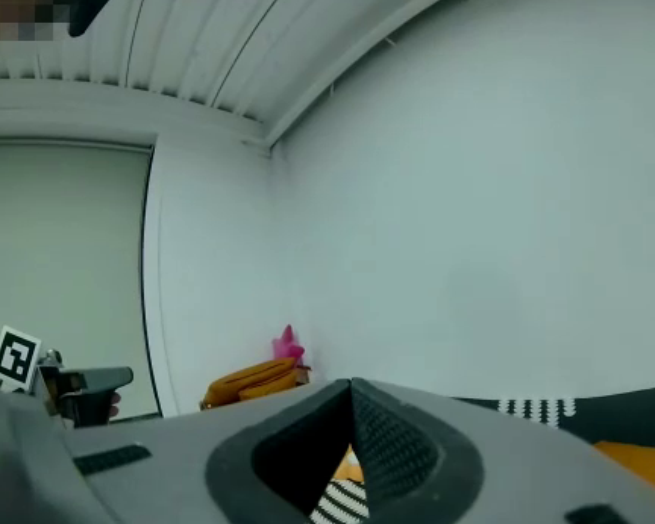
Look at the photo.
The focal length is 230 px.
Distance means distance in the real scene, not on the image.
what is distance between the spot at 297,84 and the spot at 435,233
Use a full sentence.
The distance separating the spot at 297,84 and the spot at 435,233 is roughly 1.52 meters.

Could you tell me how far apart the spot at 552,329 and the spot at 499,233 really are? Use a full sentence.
The direct distance between the spot at 552,329 and the spot at 499,233 works out to 0.42 meters.

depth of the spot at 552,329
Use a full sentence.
Seen from the camera, the spot at 552,329 lies at a depth of 0.58 meters.

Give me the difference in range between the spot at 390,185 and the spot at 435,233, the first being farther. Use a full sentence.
Measured from the camera, the spot at 390,185 sits behind the spot at 435,233 by 0.19 meters.

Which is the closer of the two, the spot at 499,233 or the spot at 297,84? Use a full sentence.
In this photo, of the spot at 499,233 and the spot at 297,84, the one closer to the camera is the spot at 499,233.

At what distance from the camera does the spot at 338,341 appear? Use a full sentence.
The camera is separated from the spot at 338,341 by 1.43 meters.

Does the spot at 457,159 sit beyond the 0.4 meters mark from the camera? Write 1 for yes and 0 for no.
1

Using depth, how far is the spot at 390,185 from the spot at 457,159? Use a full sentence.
Measured point to point, the spot at 390,185 and the spot at 457,159 are 0.37 meters apart.

